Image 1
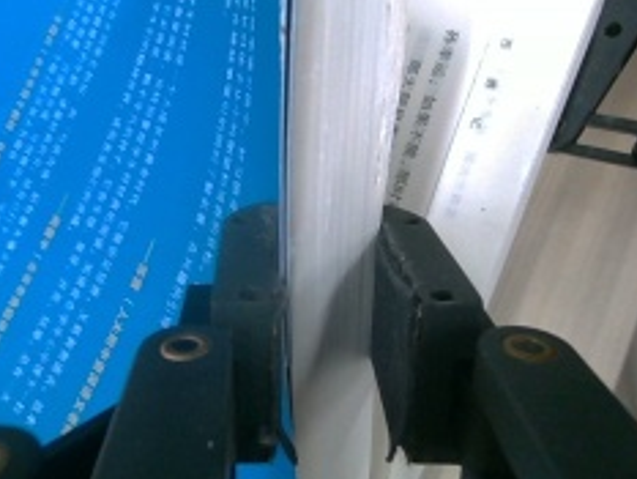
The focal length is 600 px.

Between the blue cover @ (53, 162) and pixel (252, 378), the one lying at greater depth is the blue cover @ (53, 162).
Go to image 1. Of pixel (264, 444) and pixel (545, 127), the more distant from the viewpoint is pixel (545, 127).
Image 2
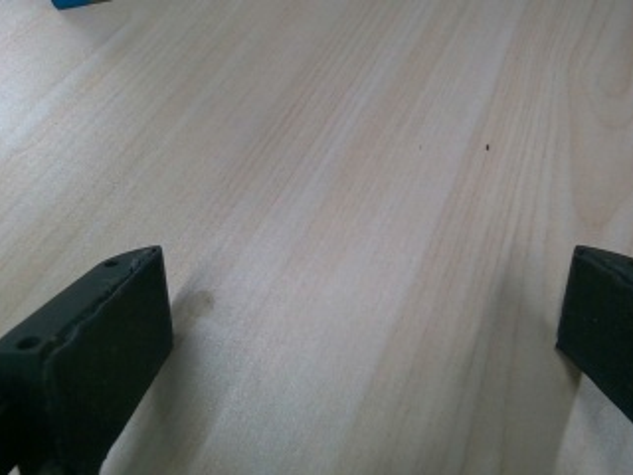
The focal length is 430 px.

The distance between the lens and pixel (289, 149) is 123 millimeters.
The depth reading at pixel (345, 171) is 120 millimeters.
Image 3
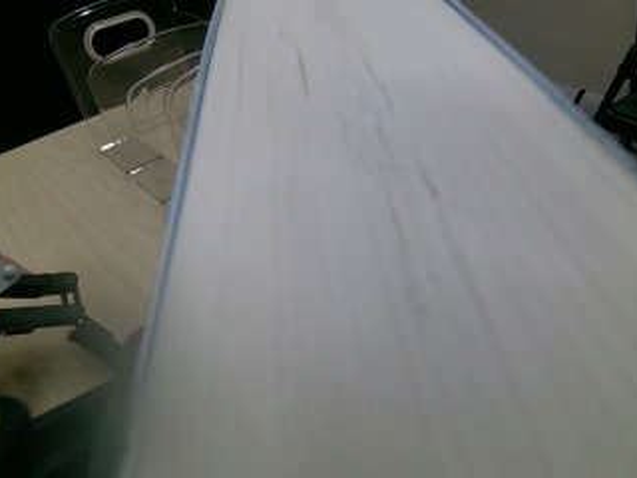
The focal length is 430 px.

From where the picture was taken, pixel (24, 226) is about 420 millimeters away.
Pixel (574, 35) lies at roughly 1428 millimeters from the camera.
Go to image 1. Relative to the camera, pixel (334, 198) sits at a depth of 88 millimeters.
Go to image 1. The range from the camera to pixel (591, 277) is 239 millimeters.
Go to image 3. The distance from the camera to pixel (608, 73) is 1415 millimeters.
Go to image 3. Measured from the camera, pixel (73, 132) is 557 millimeters away.
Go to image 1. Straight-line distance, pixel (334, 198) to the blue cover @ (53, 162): 182 millimeters.
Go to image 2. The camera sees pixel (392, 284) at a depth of 104 millimeters.
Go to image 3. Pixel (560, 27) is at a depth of 1445 millimeters.
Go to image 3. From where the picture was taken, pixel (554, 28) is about 1461 millimeters away.
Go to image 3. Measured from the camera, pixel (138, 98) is 485 millimeters away.
